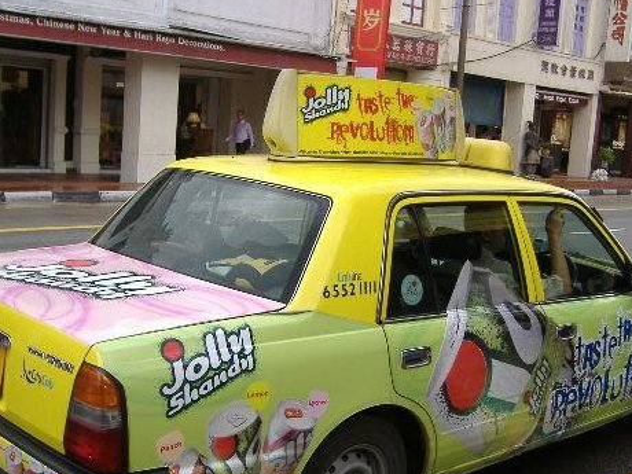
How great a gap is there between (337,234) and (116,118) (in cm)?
1967

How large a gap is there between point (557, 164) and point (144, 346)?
3259 cm

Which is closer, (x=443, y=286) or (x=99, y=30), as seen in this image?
(x=443, y=286)

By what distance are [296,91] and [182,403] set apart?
1821 millimetres

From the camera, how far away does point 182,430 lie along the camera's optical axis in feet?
9.42

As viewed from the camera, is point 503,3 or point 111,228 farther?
point 503,3

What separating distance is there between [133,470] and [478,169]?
2.80 meters

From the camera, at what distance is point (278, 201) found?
3.77 m

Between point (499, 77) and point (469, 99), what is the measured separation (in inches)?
45.2

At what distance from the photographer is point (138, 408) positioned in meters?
2.78

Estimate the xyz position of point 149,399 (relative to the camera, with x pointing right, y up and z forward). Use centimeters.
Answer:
(-51, -50, 280)

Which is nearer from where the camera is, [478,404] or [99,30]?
[478,404]

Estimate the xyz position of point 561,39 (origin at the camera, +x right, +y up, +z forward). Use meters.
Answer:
(8.39, 6.77, 31.15)

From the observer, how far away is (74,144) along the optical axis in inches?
836

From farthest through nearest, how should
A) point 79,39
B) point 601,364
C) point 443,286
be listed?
point 79,39, point 601,364, point 443,286

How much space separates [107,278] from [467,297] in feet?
4.87

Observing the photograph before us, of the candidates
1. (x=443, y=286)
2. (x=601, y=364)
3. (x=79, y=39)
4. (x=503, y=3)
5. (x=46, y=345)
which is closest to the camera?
(x=46, y=345)

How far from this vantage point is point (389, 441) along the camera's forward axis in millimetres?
3533

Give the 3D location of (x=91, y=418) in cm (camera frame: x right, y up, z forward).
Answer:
(-69, -55, 280)

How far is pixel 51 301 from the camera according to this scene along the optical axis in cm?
321

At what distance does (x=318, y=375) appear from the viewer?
3.18 m

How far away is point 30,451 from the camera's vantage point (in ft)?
9.85

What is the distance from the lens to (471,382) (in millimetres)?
3759
